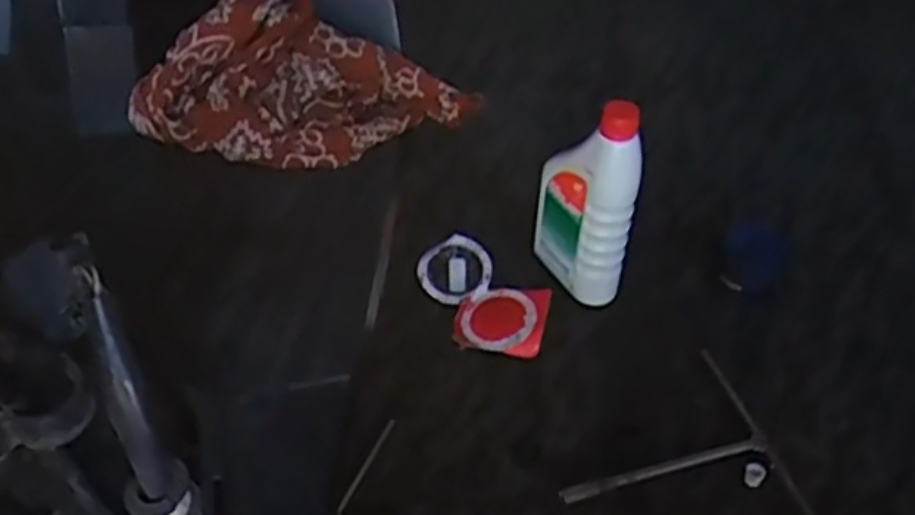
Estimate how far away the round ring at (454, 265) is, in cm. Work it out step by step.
Opposite edges: (425, 292), (488, 252)
Actual size ~ 7.0 cm
Size in pixels = sqrt((488 - 425)**2 + (292 - 252)**2) = 75 px
Focal length ~ 870 px
Depth = focal length * actual size / size in pixels = 870 * 7.0 / 75 = 81.2 cm
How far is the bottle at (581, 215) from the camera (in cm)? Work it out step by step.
Opposite edges: (620, 99), (578, 302)
Actual size ~ 18.0 cm
Size in pixels = sqrt((620 - 578)**2 + (302 - 99)**2) = 207 px
Depth = focal length * actual size / size in pixels = 870 * 18.0 / 207 = 75.7 cm
